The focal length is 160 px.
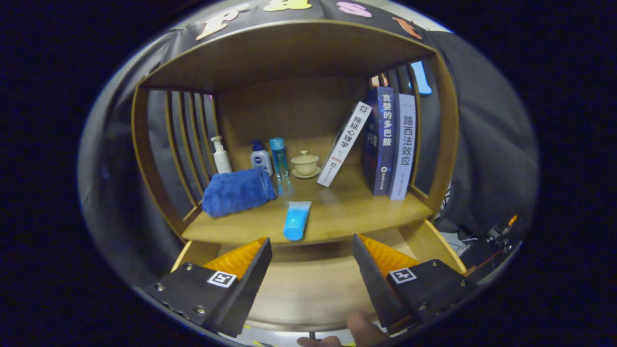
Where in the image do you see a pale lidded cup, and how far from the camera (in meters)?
[305,163], 0.439 meters

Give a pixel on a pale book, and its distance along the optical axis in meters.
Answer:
(404, 147), 0.261 meters

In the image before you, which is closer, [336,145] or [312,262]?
[312,262]

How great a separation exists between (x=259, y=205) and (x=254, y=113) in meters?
0.343

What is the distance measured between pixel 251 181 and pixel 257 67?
0.321 metres

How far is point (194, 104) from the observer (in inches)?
11.28

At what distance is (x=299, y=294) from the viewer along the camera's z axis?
22.9cm

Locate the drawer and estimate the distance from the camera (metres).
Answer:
(309,284), 0.252 metres

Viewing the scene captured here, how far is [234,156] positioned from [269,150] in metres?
0.131

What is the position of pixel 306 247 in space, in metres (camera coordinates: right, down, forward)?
(-0.013, 0.190, 0.351)

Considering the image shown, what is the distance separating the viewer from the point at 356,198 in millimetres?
347

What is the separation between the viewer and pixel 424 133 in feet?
1.937

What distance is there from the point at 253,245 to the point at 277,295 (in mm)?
223

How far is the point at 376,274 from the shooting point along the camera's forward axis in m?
0.077

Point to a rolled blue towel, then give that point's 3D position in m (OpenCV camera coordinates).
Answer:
(235, 192), at (-0.162, 0.030, 0.307)

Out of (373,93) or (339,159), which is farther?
(339,159)

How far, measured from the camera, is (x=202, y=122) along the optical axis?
1.137ft

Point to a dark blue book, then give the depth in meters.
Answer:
(381,141), 0.290 meters

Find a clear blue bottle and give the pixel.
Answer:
(279, 158)

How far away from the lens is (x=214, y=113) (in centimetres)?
41.1

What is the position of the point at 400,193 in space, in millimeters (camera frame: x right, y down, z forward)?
(193, 33, 305)

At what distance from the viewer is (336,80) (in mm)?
422

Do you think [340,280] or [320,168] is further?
[320,168]
